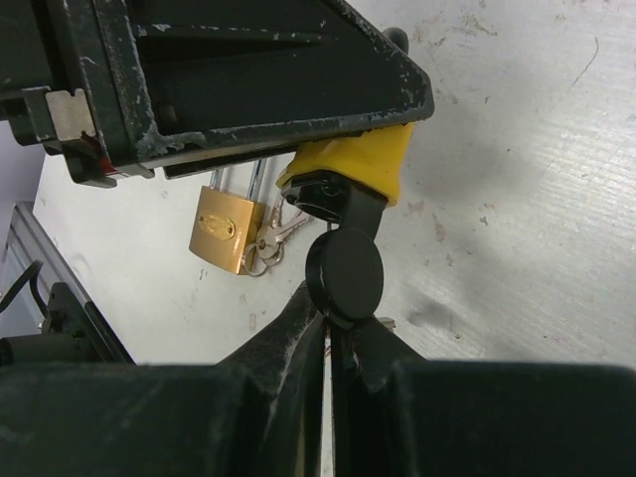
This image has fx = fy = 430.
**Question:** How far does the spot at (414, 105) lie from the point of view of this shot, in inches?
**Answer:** 4.7 inches.

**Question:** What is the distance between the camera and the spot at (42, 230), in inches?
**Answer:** 20.9 inches.

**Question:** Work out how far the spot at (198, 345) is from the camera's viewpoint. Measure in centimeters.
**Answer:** 30.4 centimeters.

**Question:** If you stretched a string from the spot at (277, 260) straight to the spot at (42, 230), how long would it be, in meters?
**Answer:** 0.415 meters.

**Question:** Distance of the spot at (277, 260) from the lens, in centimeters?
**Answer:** 25.5 centimeters.

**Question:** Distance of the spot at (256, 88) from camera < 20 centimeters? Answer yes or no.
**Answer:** Yes.

